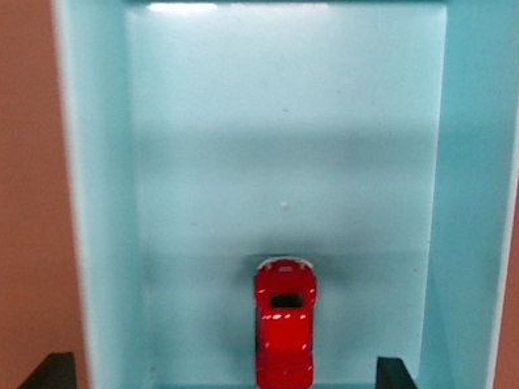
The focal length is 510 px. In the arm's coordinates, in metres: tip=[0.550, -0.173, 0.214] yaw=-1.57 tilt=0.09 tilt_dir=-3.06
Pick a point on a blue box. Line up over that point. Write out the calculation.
Blue box: pixel (315, 103)
Where the gripper would land: (244, 205)
Offset right in the picture ≈ 0.051 m
Offset up in the picture ≈ 0.075 m
Picture right, in the arm's axes = (cos(yaw), sin(yaw)) = (cos(-1.57), sin(-1.57)) = (0.001, -1.000)
Picture up, in the arm's axes = (-sin(yaw), cos(yaw)) = (1.000, 0.001)
Move = offset right × picture right + offset up × picture up = 0.051 × (0.001, -1.000) + 0.075 × (1.000, 0.001) = (0.075, -0.051) m
Goal = tip + move = (0.550, -0.173) + (0.075, -0.051) = (0.625, -0.224) m
Length of the move = √(0.075² + (-0.051)²) = 0.091 m
Lined up to begin with (within 0.02 m)? 0.091 ≥ 0.02, so no
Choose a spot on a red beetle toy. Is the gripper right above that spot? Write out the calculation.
Red beetle toy: pixel (285, 280)
Where the gripper would land: (244, 205)
Offset right in the picture ≈ 0.029 m
Offset up in the picture ≈ -0.049 m
Picture right, in the arm's axes = (cos(yaw), sin(yaw)) = (cos(-1.57), sin(-1.57)) = (0.001, -1.000)
Picture up, in the arm's axes = (-sin(yaw), cos(yaw)) = (1.000, 0.001)
Move = offset right × picture right + offset up × picture up = 0.029 × (0.001, -1.000) + (-0.049) × (1.000, 0.001) = (-0.049, -0.029) m
Goal = tip + move = (0.550, -0.173) + (-0.049, -0.029) = (0.501, -0.202) m
Length of the move = √((-0.049)² + (-0.029)²) = 0.057 m
Lined up (within 0.02 m)? 0.057 ≥ 0.02, so no
